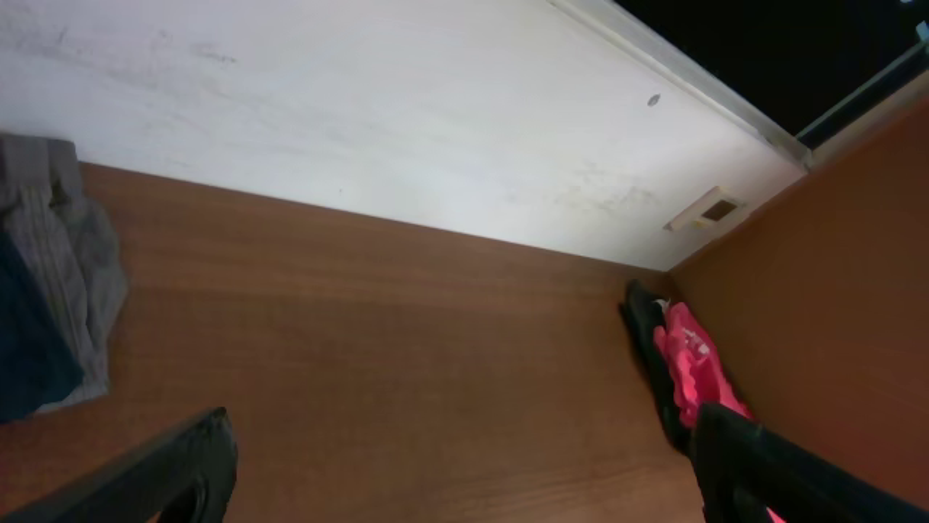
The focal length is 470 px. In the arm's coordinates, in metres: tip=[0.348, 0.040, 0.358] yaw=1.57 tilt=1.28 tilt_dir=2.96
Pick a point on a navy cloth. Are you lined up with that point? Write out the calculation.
Navy cloth: at (39, 369)
Going straight down, the gripper lands: below the picture
Gap right in the picture ≈ -0.146 m
Gap up in the picture ≈ 0.129 m
Picture right, in the arm's axes = (cos(yaw), sin(yaw)) = (cos(1.57), sin(1.57)) = (0.001, 1.000)
Picture up, in the arm's axes = (-sin(yaw), cos(yaw)) = (-1.000, 0.001)
Move = gap right × picture right + gap up × picture up = -0.146 × (0.001, 1.000) + 0.129 × (-1.000, 0.001) = (-0.129, -0.146) m
New position = tip + move = (0.348, 0.040) + (-0.129, -0.146) = (0.219, -0.106) m
Length of the move = √((-0.129)² + (-0.146)²) = 0.195 m
Lined up (within 0.02 m)? 0.195 ≥ 0.02, so no
